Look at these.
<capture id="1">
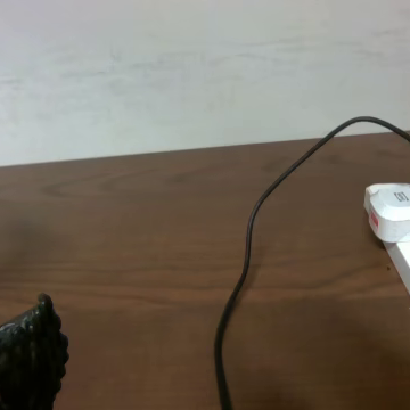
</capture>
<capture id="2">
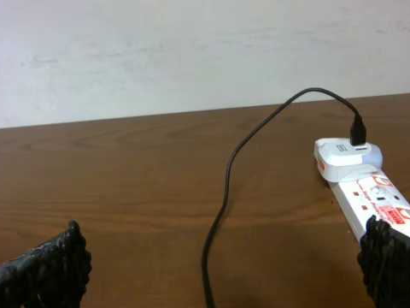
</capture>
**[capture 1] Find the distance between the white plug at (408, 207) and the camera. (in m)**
0.318 m

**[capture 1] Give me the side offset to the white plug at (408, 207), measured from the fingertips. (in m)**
Right by 0.144 m

